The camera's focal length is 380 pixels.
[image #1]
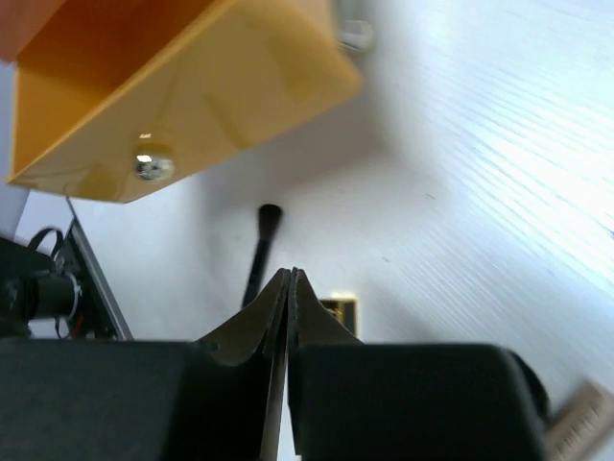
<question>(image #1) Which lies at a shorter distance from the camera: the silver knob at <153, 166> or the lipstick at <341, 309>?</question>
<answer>the silver knob</answer>
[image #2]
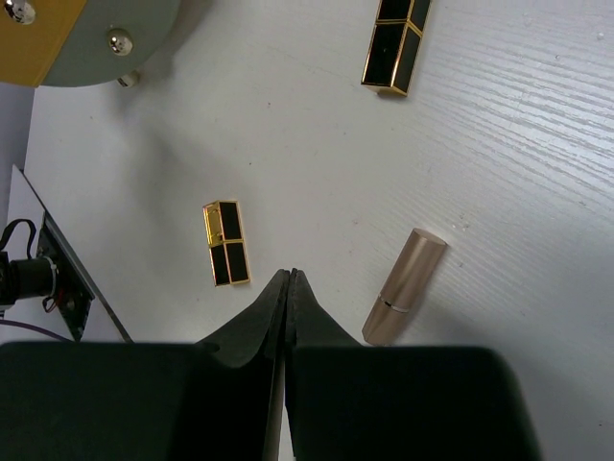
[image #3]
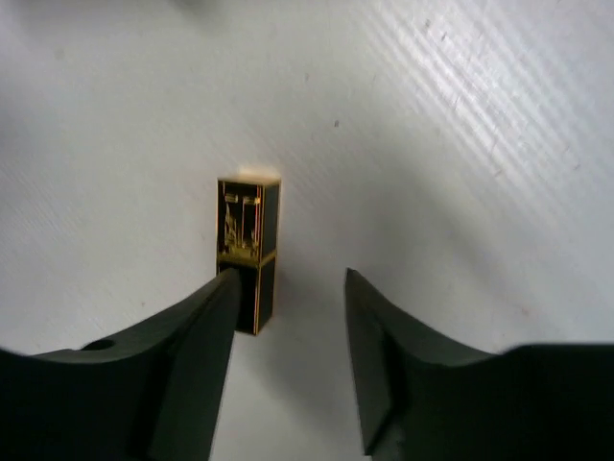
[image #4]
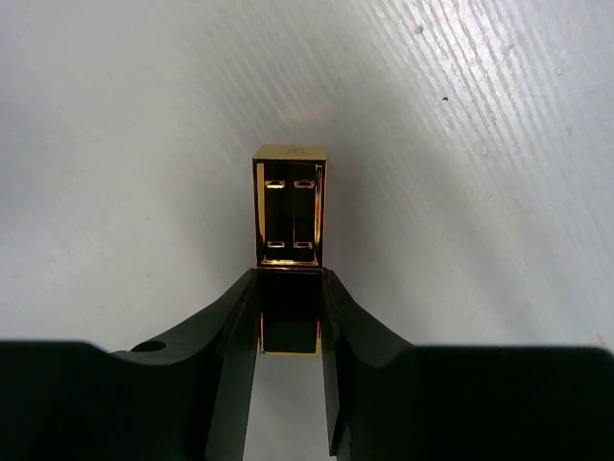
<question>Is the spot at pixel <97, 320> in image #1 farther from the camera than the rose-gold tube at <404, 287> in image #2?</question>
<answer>yes</answer>
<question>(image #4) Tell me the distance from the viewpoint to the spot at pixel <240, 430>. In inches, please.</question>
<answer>3.9 in</answer>
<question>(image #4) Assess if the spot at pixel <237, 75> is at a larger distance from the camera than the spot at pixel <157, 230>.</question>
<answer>no</answer>
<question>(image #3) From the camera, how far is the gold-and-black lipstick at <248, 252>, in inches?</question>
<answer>6.7 in</answer>
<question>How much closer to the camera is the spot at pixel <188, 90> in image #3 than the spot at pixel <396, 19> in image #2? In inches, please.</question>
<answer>1.4 in</answer>
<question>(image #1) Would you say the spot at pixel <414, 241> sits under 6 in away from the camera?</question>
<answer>no</answer>
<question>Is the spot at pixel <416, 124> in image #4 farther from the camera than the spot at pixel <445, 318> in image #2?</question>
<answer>no</answer>
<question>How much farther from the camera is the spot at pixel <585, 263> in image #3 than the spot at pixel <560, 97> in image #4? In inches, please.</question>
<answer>1.1 in</answer>
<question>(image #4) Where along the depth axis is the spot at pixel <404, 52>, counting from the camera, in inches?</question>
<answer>5.1 in</answer>
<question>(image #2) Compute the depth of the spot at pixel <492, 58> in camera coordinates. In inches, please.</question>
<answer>8.1 in</answer>
